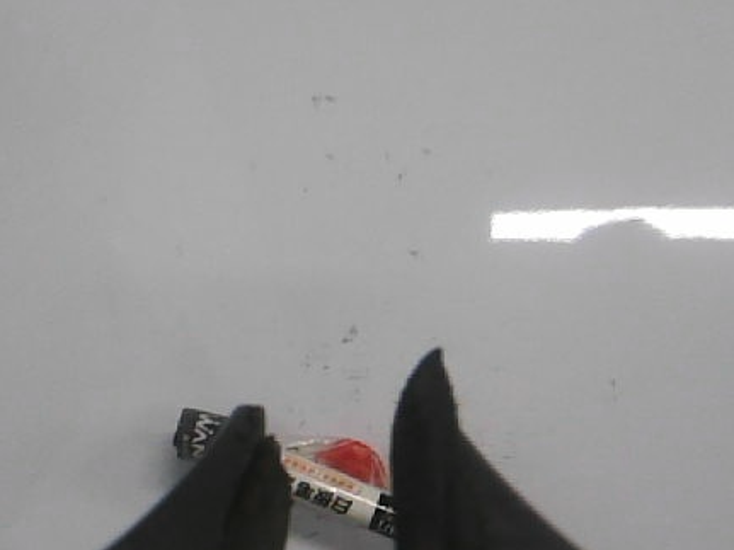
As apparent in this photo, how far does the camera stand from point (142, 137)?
1.095 feet

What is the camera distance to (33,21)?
0.34 m

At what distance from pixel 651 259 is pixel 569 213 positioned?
0.114 feet

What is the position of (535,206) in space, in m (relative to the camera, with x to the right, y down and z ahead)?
(0.065, -0.026, 0.323)

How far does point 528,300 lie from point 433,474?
0.23 meters

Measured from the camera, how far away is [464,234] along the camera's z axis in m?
0.33

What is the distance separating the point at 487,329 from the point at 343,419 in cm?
6.7

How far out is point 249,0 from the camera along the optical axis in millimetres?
330

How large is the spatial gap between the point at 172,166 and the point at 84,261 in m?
0.05

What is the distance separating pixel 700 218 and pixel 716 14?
0.08 m

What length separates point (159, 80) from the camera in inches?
13.11

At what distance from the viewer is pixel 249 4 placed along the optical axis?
0.33m

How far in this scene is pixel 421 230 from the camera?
0.33 meters

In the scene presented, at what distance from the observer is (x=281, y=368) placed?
331 mm

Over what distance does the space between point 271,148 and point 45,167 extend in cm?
9.4

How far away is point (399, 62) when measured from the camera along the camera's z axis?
32.6 cm

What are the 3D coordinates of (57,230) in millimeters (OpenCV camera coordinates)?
(-126, -18, 337)

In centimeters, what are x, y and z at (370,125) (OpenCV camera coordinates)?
(0.1, -5.9, 32.7)

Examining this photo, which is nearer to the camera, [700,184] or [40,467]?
[700,184]
